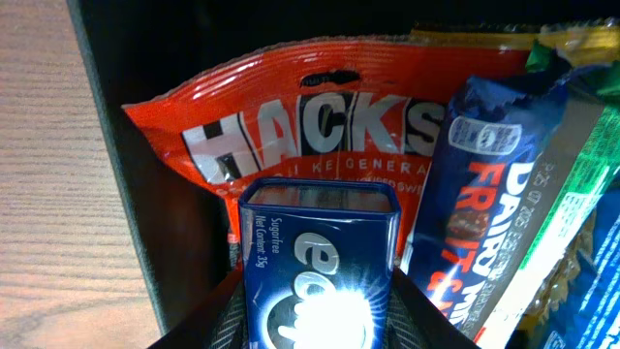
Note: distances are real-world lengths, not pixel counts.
As the crow flies, the spot at pixel (414, 73) to the spot at pixel (156, 215) is 0.083m.
The spot at pixel (414, 73) sits 0.089m from the camera.
In camera coordinates, the spot at pixel (595, 115) has a depth of 0.084m.
Measured from the camera, the farther of the spot at pixel (593, 37) and the spot at pixel (361, 270) is the spot at pixel (593, 37).
